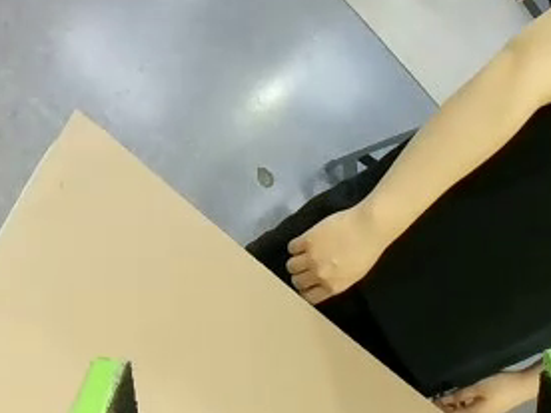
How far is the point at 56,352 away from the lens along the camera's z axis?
0.517 metres

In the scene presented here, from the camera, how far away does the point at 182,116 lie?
6.945 feet

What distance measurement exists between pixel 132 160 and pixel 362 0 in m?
3.088

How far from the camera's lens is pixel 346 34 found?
10.591 feet

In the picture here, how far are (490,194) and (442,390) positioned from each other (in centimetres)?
30.5

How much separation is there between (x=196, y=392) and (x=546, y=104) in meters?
0.456

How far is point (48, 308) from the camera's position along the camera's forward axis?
1.735 ft

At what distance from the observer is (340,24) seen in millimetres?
3218

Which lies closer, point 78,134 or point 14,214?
point 14,214

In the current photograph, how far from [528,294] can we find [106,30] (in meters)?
1.585

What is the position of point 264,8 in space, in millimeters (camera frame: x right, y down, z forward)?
(-49, -771, 2760)

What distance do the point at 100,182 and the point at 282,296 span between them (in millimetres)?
232

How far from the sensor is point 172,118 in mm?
2070

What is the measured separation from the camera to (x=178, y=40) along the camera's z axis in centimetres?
224.7

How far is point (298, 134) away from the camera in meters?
2.562

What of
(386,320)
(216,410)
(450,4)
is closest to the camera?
(216,410)

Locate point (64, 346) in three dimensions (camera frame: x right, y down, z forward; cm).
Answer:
(-15.9, 10.5, 52.4)

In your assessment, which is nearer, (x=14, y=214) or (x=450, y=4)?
(x=14, y=214)

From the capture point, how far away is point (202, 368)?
2.033ft

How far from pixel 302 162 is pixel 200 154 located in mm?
507

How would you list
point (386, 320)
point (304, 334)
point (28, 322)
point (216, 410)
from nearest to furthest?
point (28, 322), point (216, 410), point (304, 334), point (386, 320)

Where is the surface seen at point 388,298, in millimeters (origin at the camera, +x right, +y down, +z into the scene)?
(134, 111, 857)

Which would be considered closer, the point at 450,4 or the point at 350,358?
the point at 350,358
